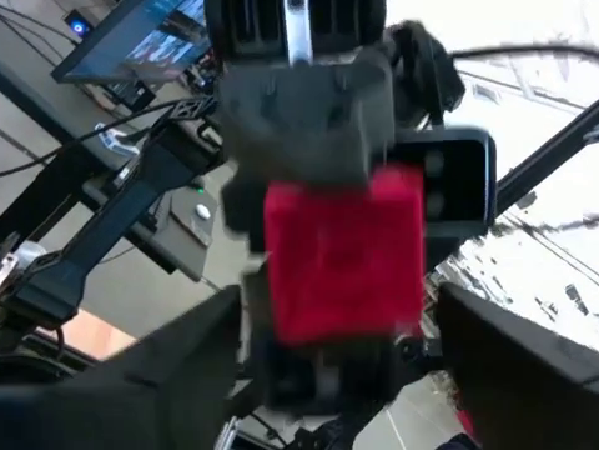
Which one is more in the foreground, the surface at [486, 358] or the surface at [97, 68]?
surface at [486, 358]
the surface at [45, 306] further than 200 millimetres from cam
True or false?
True.
between the surface at [186, 193] and the surface at [509, 316] which is further from camera
surface at [186, 193]
If you stretched a string from the surface at [177, 64] straight to the surface at [45, 306], how long would it be (mm)?
889
